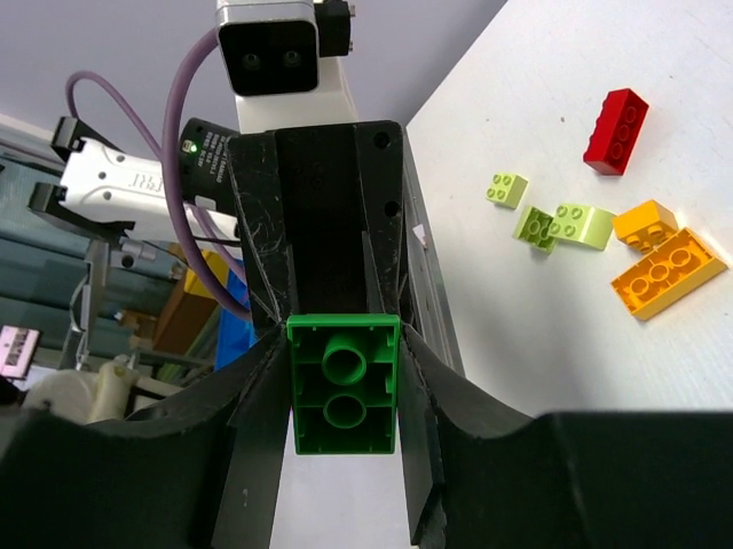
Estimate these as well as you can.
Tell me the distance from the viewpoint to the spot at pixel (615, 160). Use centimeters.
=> about 37.6 cm
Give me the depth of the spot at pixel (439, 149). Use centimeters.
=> about 64.1 cm
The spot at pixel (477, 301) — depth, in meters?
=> about 0.491 m
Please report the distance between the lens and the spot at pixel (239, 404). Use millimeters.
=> about 80 mm
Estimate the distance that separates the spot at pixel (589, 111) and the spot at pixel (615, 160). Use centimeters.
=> about 8.3 cm
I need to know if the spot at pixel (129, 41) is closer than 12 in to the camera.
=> no
